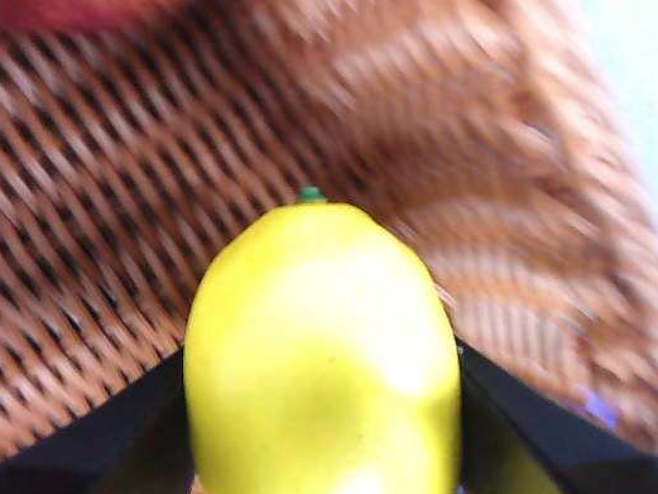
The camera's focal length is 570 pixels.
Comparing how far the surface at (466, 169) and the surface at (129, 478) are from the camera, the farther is the surface at (466, 169).
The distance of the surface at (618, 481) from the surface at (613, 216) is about 6.6 cm.
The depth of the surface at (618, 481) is 6.3 cm.
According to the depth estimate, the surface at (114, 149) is 14.6 cm from the camera.
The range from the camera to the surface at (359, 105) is 14.0 cm.
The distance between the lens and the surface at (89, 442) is 8.4 cm.
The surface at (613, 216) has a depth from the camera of 11.5 cm.
